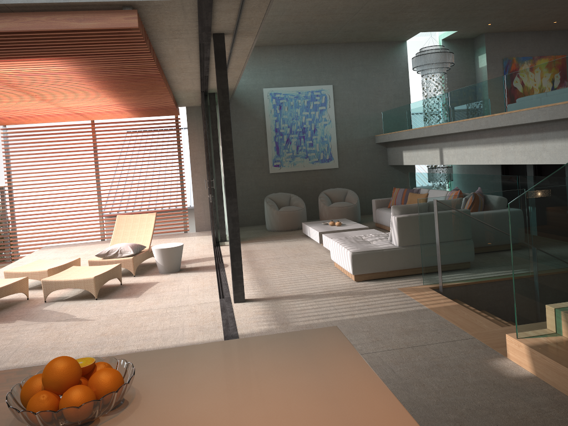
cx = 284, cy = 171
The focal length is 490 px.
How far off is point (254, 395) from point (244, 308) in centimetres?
394

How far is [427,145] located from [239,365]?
30.3 ft

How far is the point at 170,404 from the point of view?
1305 millimetres

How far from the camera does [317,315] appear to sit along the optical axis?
4.74 meters

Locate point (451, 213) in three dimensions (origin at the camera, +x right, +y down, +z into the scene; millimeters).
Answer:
(1902, 477, 5575)

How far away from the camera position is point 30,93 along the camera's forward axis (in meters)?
7.08

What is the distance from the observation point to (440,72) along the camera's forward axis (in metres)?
11.9

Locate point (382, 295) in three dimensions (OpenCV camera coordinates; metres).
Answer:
(1.05, 1.33, 5.24)

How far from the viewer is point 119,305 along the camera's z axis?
224 inches

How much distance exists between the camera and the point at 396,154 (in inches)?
465

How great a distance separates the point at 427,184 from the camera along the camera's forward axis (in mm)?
11423

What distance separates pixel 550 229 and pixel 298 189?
8718 millimetres

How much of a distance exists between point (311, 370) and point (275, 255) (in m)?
6.51

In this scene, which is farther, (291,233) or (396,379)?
(291,233)

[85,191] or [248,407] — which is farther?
[85,191]

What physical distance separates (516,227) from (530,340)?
774 millimetres

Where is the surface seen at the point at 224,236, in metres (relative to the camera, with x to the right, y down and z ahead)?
(-1.17, 1.27, 9.71)

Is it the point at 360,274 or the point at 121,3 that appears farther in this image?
the point at 360,274

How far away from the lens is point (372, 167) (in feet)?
40.4

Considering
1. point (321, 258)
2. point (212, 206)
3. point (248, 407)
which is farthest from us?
point (212, 206)

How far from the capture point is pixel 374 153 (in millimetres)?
12308

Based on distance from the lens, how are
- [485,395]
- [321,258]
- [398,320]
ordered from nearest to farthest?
[485,395]
[398,320]
[321,258]

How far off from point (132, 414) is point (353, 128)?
11.3 metres
